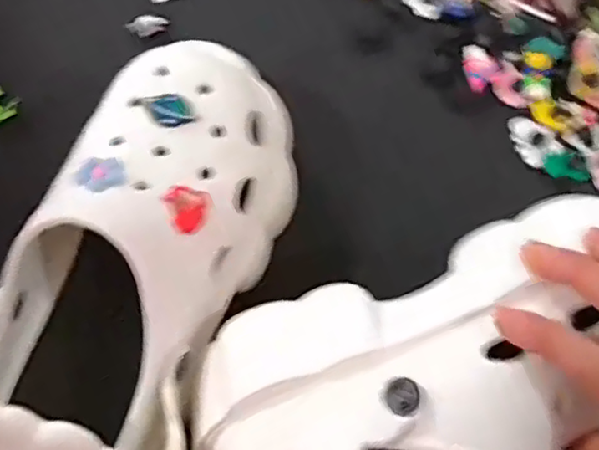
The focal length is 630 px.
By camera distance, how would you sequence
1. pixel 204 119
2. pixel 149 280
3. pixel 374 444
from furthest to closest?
pixel 204 119
pixel 149 280
pixel 374 444

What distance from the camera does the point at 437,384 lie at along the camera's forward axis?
0.266 m

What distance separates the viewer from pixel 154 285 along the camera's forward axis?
299mm

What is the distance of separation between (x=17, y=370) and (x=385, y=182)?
232 mm

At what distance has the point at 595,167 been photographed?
41.2 centimetres

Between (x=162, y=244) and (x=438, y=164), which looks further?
(x=438, y=164)

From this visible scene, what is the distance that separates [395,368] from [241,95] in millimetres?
176

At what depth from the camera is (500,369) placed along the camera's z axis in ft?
0.881

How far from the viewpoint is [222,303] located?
33.0 centimetres

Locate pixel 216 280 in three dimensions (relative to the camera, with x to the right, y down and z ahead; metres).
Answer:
(-0.042, 0.026, 0.327)

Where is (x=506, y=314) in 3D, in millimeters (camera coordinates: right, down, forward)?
(87, 36, 269)

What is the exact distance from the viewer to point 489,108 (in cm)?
42.7

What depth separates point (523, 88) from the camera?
0.430 m

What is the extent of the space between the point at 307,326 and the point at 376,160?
0.497 ft

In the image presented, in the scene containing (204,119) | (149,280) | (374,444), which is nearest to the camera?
(374,444)

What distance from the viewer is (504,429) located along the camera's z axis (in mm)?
266

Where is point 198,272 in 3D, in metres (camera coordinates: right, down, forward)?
(-0.049, 0.021, 0.317)

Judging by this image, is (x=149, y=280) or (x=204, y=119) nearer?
(x=149, y=280)

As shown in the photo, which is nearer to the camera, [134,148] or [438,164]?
[134,148]

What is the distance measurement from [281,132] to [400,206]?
0.300ft

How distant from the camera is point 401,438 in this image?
257mm

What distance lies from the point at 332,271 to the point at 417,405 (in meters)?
0.132

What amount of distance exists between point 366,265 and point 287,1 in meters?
0.209
